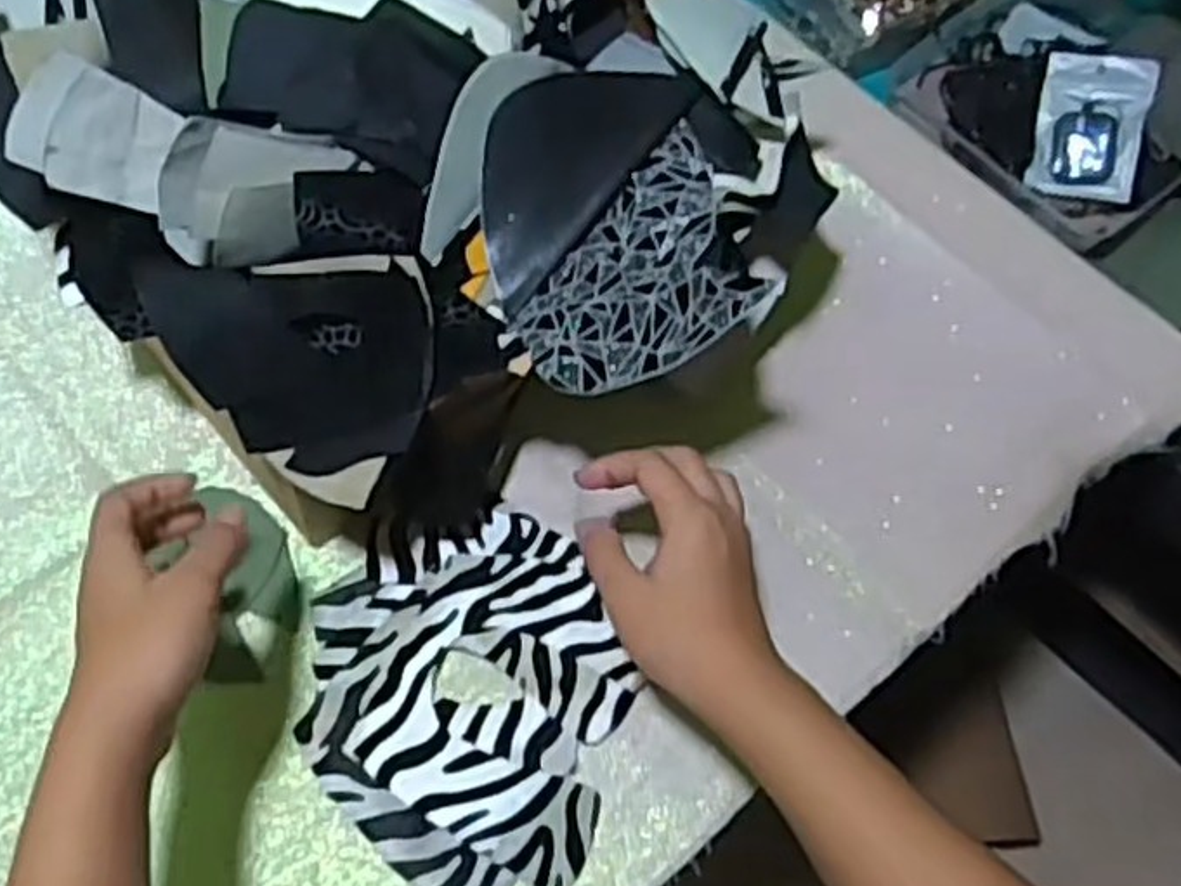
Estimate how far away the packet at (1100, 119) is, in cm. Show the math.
Edge pixels: (1106, 53), (1078, 202)
Physical size ≈ 10.6 cm
Size in pixels = √((1106 − 1078)² + (202 − 53)²) = 152 px
Focal length ≈ 1170 px
Depth = focal length × physical size / size in pixels = 1170 × 10.6 / 152 = 81.6 cm
